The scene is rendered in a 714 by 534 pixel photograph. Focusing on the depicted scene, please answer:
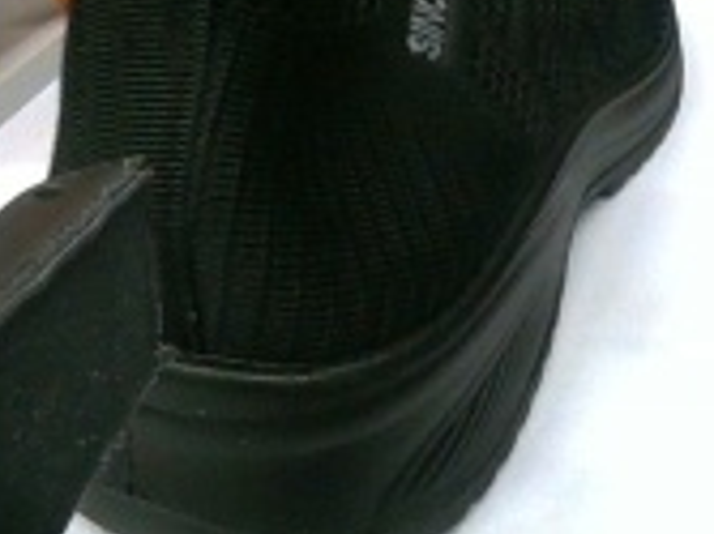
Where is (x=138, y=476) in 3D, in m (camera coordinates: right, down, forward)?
(-0.031, 0.030, 0.144)

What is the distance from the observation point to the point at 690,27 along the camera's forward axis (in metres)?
0.316

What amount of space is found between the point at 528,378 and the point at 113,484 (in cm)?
7.6

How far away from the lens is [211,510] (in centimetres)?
14.3

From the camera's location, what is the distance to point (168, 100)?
0.403 feet

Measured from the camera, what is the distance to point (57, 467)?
79 mm

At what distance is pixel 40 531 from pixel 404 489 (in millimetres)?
79

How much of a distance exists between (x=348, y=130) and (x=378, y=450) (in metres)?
0.049

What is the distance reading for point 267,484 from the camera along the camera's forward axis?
140mm

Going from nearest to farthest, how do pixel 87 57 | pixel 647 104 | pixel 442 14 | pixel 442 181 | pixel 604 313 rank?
pixel 87 57 → pixel 442 181 → pixel 442 14 → pixel 604 313 → pixel 647 104

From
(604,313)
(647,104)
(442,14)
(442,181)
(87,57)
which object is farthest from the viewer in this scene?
(647,104)

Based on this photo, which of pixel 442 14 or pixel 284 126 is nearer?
pixel 284 126

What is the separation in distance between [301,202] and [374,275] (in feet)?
0.054

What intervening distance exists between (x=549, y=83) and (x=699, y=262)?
0.206ft

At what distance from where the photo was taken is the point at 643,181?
0.241m

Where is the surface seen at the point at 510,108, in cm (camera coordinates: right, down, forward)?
(2.9, -3.0, 17.3)

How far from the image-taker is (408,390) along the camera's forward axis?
14.2 centimetres

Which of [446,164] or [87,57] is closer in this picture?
[87,57]

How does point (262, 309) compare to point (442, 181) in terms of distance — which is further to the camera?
point (442, 181)

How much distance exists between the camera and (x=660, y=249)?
0.715 ft

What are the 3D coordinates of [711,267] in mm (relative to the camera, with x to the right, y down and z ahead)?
(83, 0, 212)

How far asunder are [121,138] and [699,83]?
8.43 inches

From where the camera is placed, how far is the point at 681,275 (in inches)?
8.28
